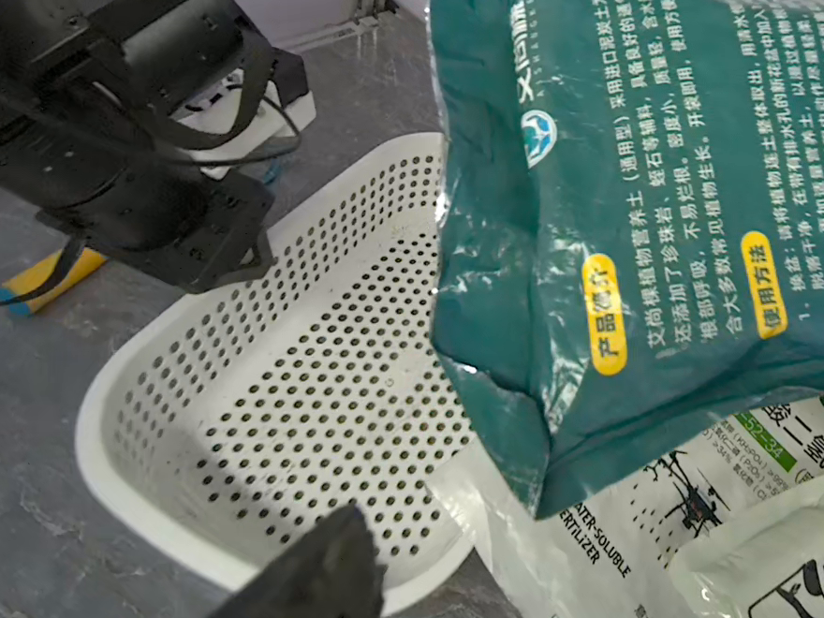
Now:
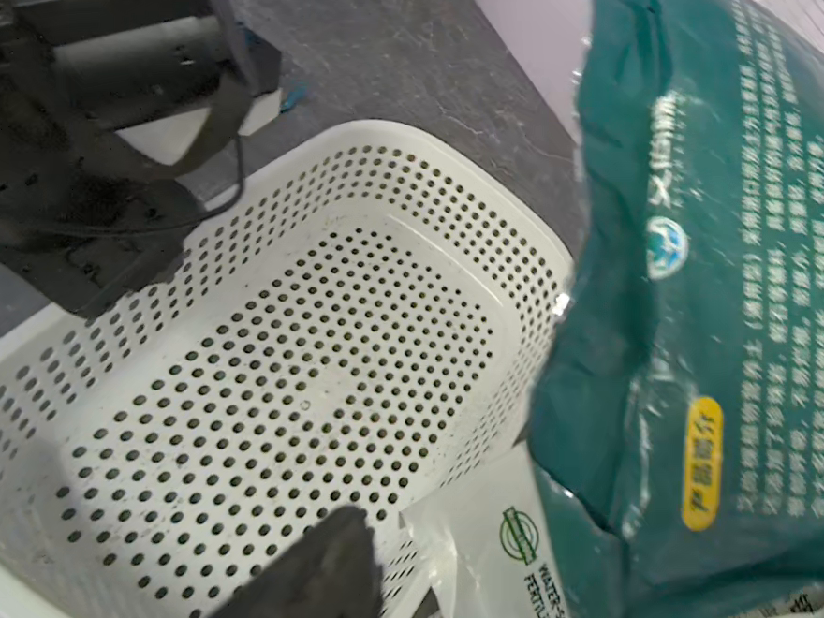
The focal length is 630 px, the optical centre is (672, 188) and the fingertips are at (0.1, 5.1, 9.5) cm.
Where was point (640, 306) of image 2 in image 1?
[528, 198]
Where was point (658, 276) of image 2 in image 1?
[535, 163]
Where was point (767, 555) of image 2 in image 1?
[697, 383]
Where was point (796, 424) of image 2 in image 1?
[693, 256]
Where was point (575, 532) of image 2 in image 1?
[483, 398]
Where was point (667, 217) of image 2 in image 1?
[535, 109]
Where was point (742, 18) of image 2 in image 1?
out of view
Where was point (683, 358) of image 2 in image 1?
[569, 227]
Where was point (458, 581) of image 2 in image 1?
[490, 525]
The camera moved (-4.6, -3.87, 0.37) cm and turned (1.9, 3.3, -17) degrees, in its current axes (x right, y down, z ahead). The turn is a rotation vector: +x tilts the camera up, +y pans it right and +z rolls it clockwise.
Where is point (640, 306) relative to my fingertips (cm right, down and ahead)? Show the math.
Match in image 1: (528, 198)
Lens distortion: small
Without the rotation = (528, 198) rotated by (-1.9, -3.3, 17) degrees = (490, 170)
Disparity in x = 490 - 640 = -150 px
Pixels from centre = 490 - 672 = -182 px
Depth = (focal length * move right - pixels from centre * move ahead) / disparity = (630 * (-4.6) - (-182) * 0.37) / (-150) = (-2898 - (-67.34)) / (-150) = -2830.66 / (-150) = 18.9 cm
Right of the camera: about -1.0 cm
Down from the camera: about 3.3 cm
From the fingertips = (right, down, depth) - fingertips = (-1.0, 3.3, 18.9) - (0.1, 5.1, 9.5) = (-1.1, -1.8, 9.4) cm
Between the fingers? no
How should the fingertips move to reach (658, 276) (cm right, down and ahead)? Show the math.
Match in image 1: (535, 163)
Lens distortion: small
Without the rotation = (535, 163) rotated by (-1.9, -3.3, 17) degrees = (508, 139)
Disparity in x = 508 - 658 = -150 px
Pixels from centre = 508 - 672 = -164 px
Depth = (focal length * move right - pixels from centre * move ahead) / disparity = (630 * (-4.6) - (-164) * 0.37) / (-150) = (-2898 - (-60.68)) / (-150) = -2837.32 / (-150) = 18.9 cm
Right of the camera = (x - centre x) * depth / focal length = (658 - 672) * 18.9 / 630 = -0.4 cm
Down from the camera = (y - centre y) * depth / focal length = (276 - 188) * 18.9 / 630 = 2.6 cm
From the fingertips = (right, down, depth) - fingertips = (-0.4, 2.6, 18.9) - (0.1, 5.1, 9.5) = (-0.5, -2.5, 9.4) cm
Between the fingers? no
